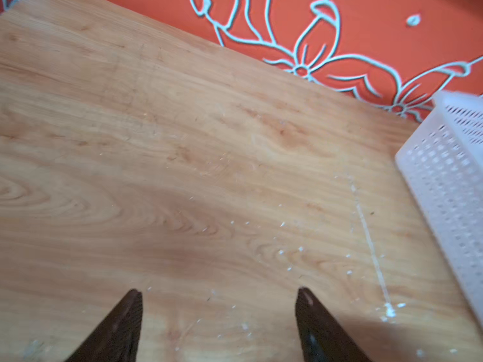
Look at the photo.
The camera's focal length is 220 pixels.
Q1. Looking at the image, is the white basket at 461,156 situated on the gripper's left or right? Tell me briefly.
A1. For alignment with the white basket at 461,156, the direction of travel is right.

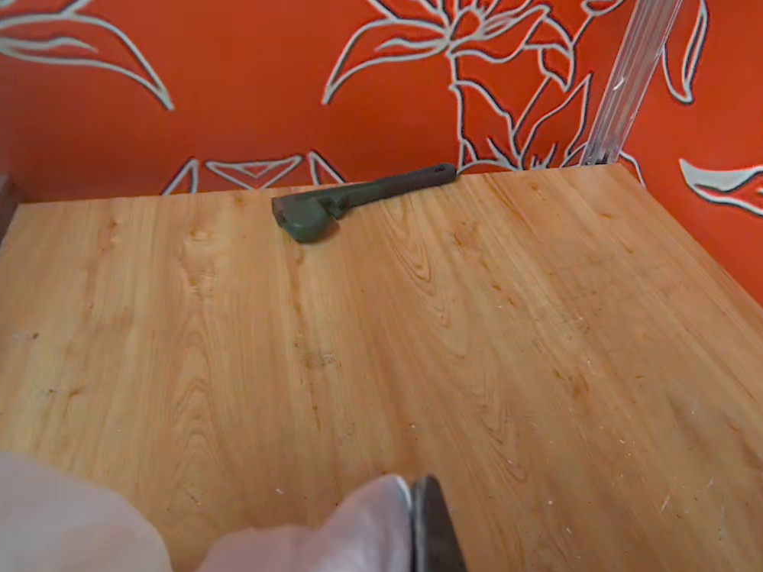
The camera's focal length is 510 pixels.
Q2. Looking at the image, is the dark green wrench at 308,211 situated on the gripper's left or right? Tell me briefly.
A2. For alignment with the dark green wrench at 308,211, the direction of travel is left.

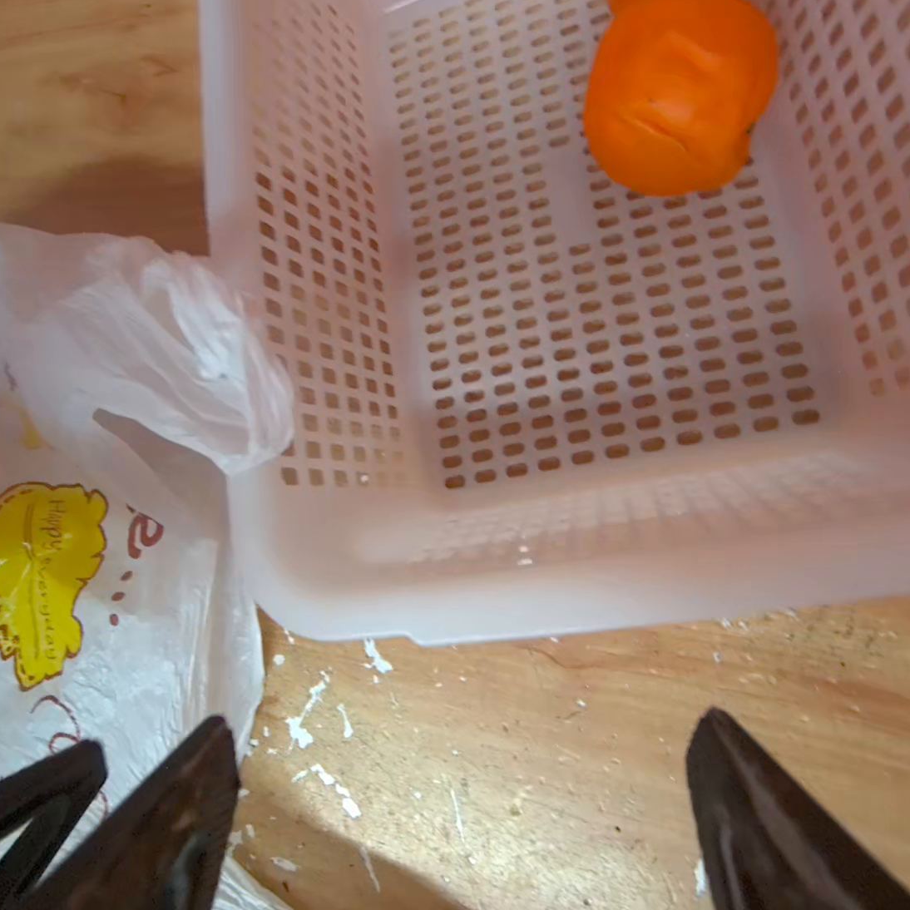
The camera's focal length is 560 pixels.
Q3. Looking at the image, is the white basket at 853,377 situated on the gripper's left or right? Tell me briefly.
A3. For alignment with the white basket at 853,377, the direction of travel is right.

